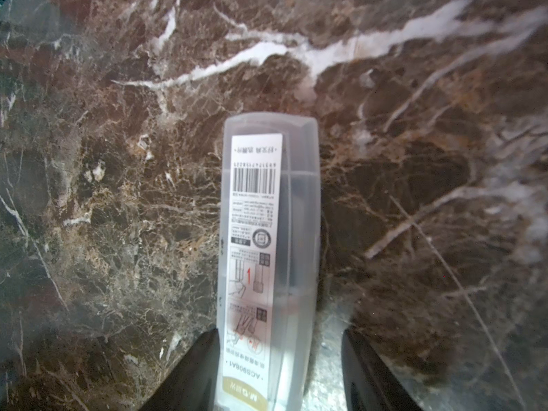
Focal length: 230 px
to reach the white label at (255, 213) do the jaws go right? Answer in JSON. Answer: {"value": false}
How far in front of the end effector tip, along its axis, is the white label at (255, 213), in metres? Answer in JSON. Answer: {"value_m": 0.023}
